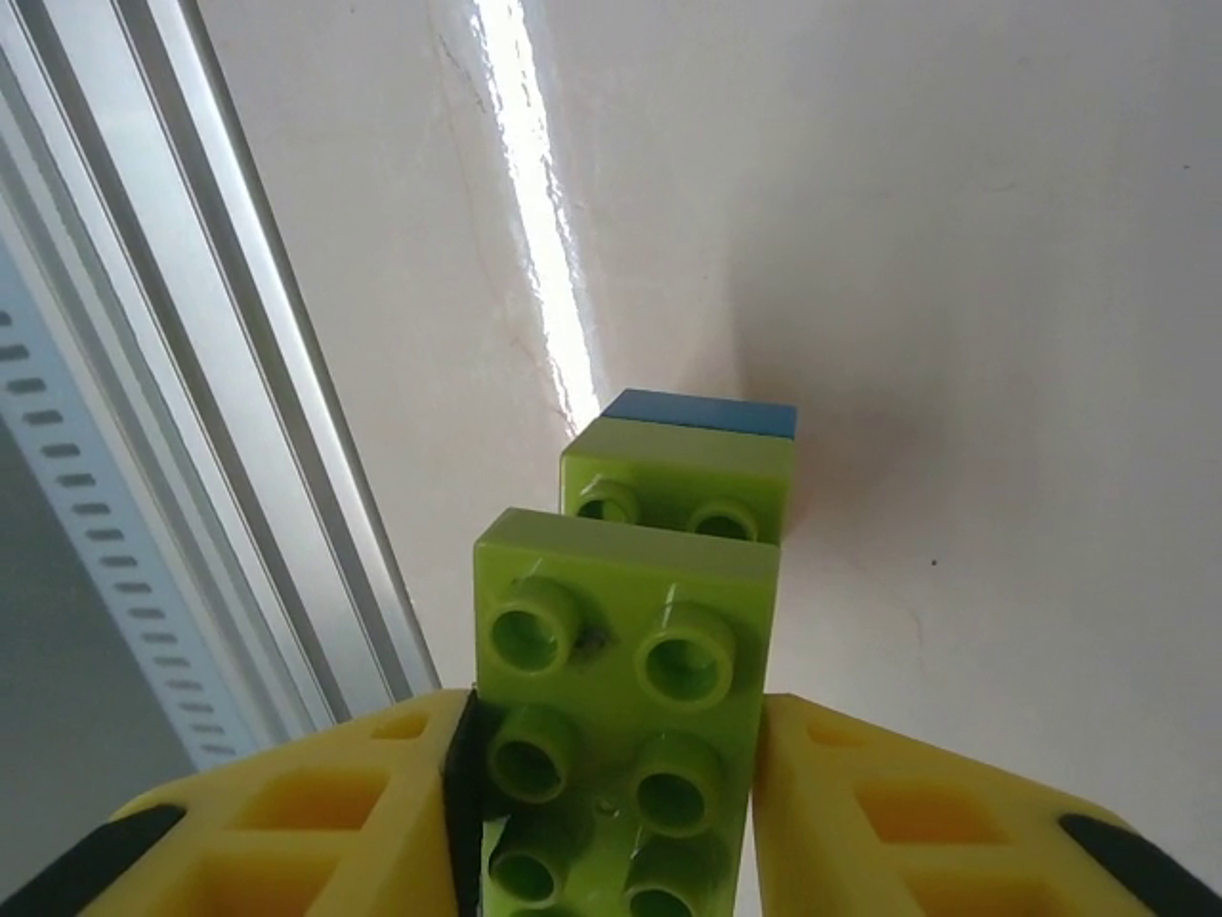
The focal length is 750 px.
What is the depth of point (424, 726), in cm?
8.0
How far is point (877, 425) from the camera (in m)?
0.167
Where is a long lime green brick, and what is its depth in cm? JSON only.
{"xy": [621, 709], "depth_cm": 8.5}
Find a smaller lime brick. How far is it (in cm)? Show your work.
Location: (688, 480)
Edge pixels: (561, 461), (786, 492)
Span in pixels = sqrt((786 - 561)^2 + (492 - 461)^2) = 227 px
Physical span ≈ 3.2 cm
Depth = focal length * physical span / span in pixels = 750 * 3.2 / 227 = 10.6 cm
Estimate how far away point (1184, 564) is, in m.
0.161
